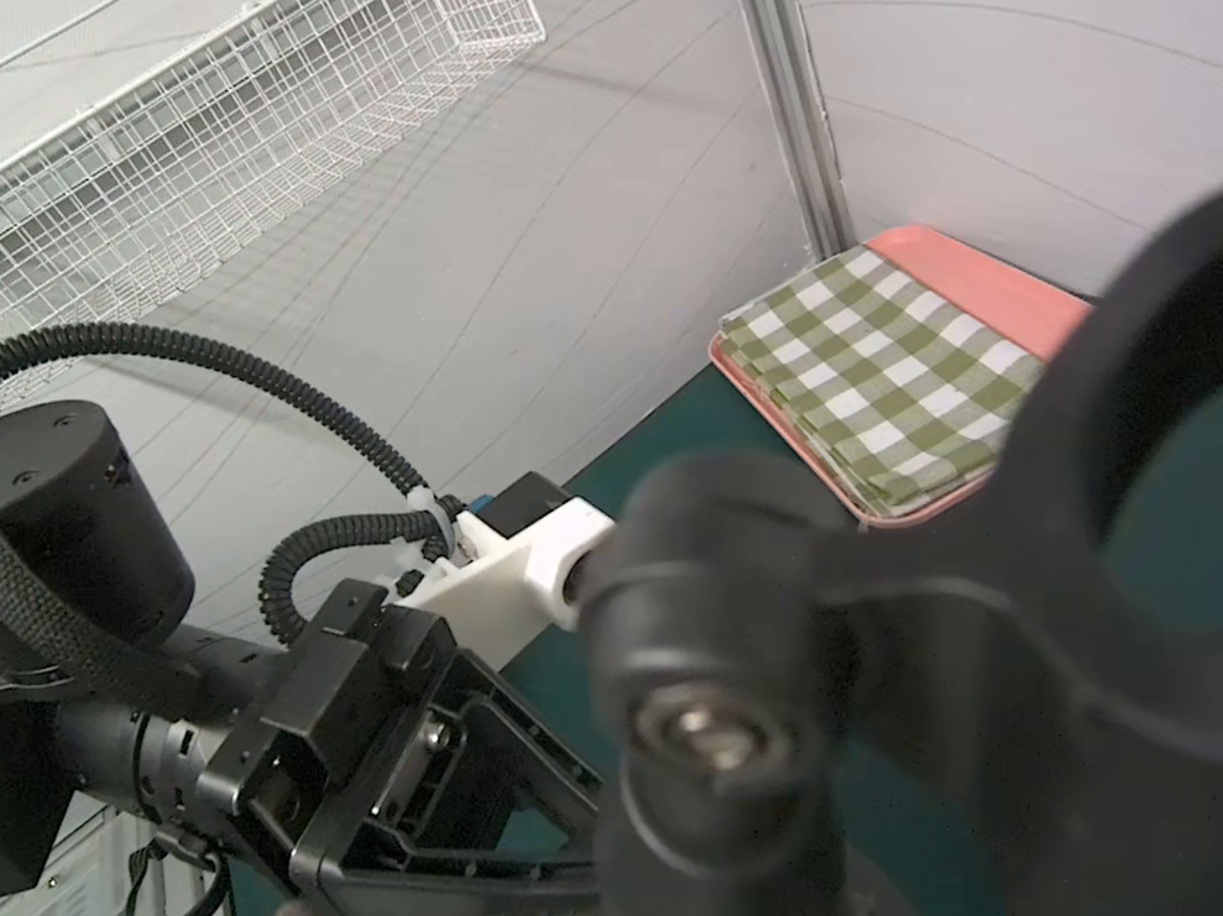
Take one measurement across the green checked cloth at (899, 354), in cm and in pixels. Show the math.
Physical size ≈ 15.5 cm
Edge pixels: (805, 437), (955, 306)
Apparent size = sqrt((955 - 805)^2 + (437 - 306)^2) = 199 px
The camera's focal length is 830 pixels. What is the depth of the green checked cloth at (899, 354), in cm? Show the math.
Depth = focal length * physical size / apparent size = 830 * 15.5 / 199 = 64.6 cm
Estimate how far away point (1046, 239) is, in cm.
62.3
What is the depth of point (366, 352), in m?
0.67
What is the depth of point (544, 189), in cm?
68.9
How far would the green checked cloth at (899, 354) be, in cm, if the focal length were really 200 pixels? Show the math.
Depth = focal length * physical size / apparent size = 200 * 15.5 / 199 = 15.6 cm
